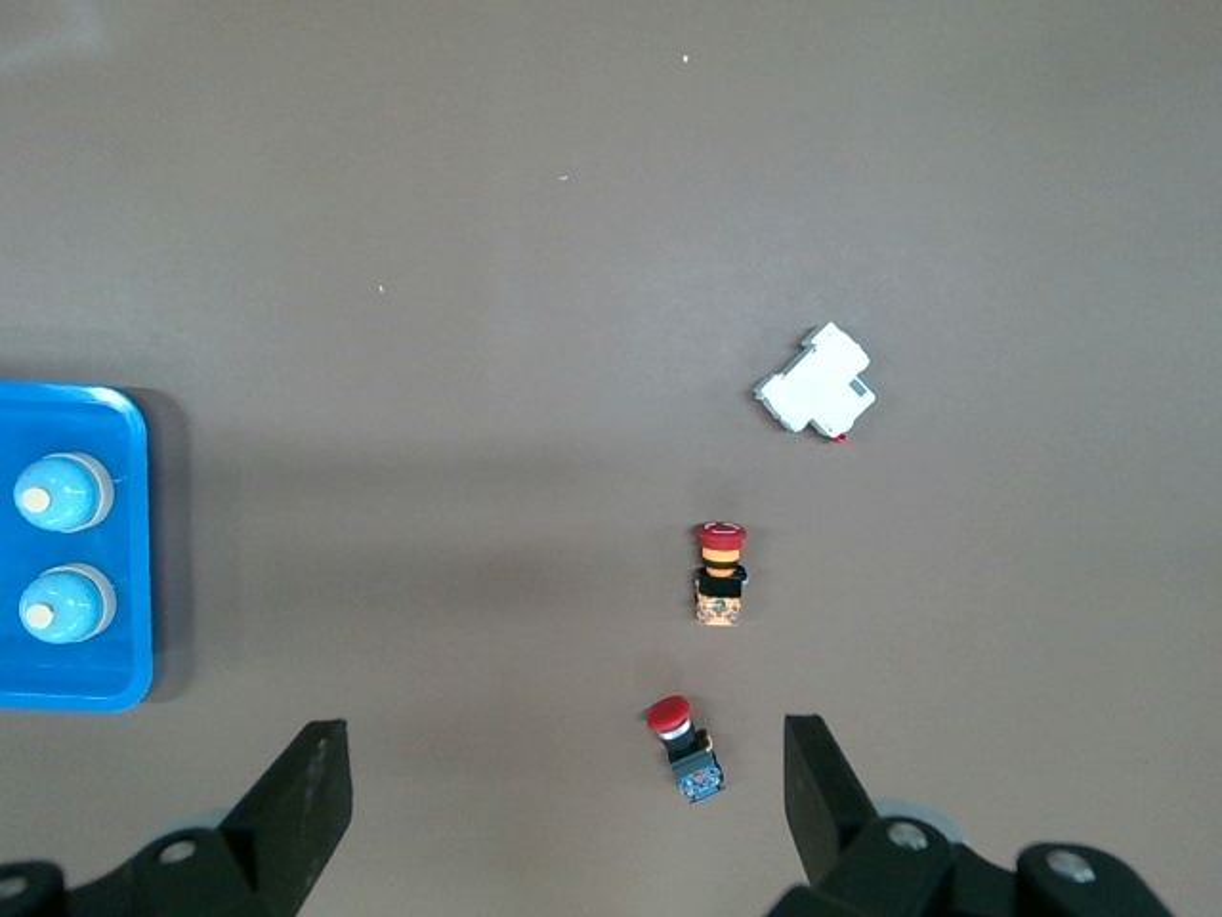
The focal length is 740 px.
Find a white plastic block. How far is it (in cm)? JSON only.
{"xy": [816, 392], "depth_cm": 55.4}
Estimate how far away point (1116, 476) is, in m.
0.589
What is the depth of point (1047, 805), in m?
0.621
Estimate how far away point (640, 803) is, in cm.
62.7
